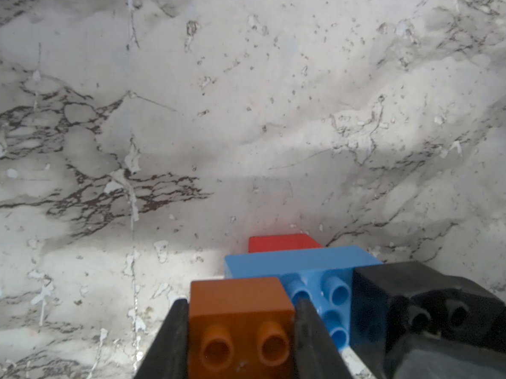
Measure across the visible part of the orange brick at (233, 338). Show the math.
Real span: about 2.8 cm
Opposite edges: (189, 338), (291, 338)
Span in pixels = 291 - 189 = 102 px
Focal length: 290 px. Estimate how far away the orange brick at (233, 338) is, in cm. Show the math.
Depth = focal length * real span / span in pixels = 290 * 2.8 / 102 = 8.0 cm
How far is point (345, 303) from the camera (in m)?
0.11
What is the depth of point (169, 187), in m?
0.14
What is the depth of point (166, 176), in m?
0.14
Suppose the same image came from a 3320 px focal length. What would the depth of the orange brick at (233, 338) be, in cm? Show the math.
Depth = focal length * real span / span in pixels = 3320 * 2.8 / 102 = 91.1 cm
